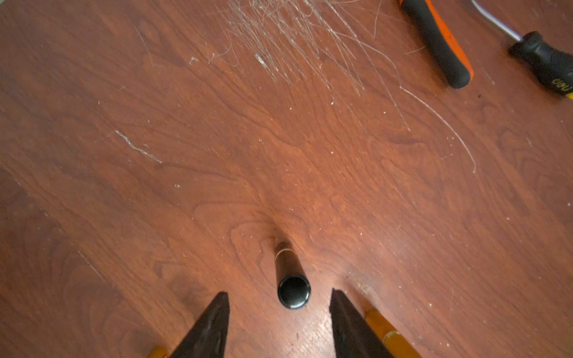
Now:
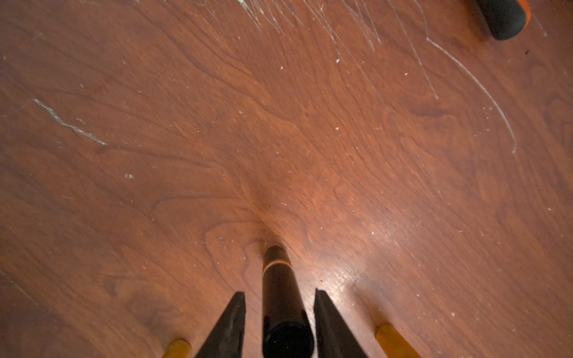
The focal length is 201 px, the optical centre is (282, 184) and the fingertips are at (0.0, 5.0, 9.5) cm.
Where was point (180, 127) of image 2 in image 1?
[215, 150]
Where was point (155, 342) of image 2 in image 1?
[189, 316]
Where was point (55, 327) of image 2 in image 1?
[115, 299]
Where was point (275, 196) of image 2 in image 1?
[285, 203]
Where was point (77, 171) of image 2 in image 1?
[140, 182]
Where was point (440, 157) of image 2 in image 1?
[414, 175]
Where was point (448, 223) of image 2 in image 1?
[422, 227]
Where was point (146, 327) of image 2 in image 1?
[183, 303]
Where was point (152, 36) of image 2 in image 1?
[199, 87]
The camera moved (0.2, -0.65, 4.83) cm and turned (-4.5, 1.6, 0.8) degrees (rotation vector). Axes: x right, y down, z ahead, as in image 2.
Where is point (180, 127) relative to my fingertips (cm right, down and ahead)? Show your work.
In image 1: (215, 150)
Lens distortion: small
With the camera's turn undone = (215, 150) rotated by (4.5, -1.6, -0.8) degrees = (207, 134)
Parallax in x = 207 - 180 = 27 px
Pixels from centre = 207 - 282 = -75 px
Depth = (focal length * move right - pixels from centre * move ahead) / parallax = (201 * 0.2 - (-75) * 4.83) / 27 = (40.2 - (-362.25)) / 27 = 402.45 / 27 = 14.9 cm
Right of the camera ~ -7.6 cm
Down from the camera ~ -3.9 cm
From the fingertips = (right, down, depth) - fingertips = (-7.6, -3.9, 14.9) - (0.0, 5.0, 9.5) = (-7.6, -8.9, 5.4) cm
If I closed now, would that point be between the fingertips? no
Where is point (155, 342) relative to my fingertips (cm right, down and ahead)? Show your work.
In image 1: (189, 316)
Lens distortion: small
With the camera's turn undone = (189, 316) rotated by (4.5, -1.6, -0.8) degrees = (188, 297)
Parallax in y = 297 - 342 = -45 px
Pixels from centre = 297 - 184 = 113 px
Depth = (focal length * move down - pixels from centre * move ahead) / parallax = (201 * (-0.65) - 113 * 4.83) / (-45) = (-130.65 - 545.79) / (-45) = -676.44 / (-45) = 15.0 cm
Right of the camera ~ -9.5 cm
Down from the camera ~ 11.1 cm
From the fingertips = (right, down, depth) - fingertips = (-9.5, 11.1, 15.0) - (0.0, 5.0, 9.5) = (-9.5, 6.1, 5.5) cm
If I closed now, would that point be between the fingertips? no
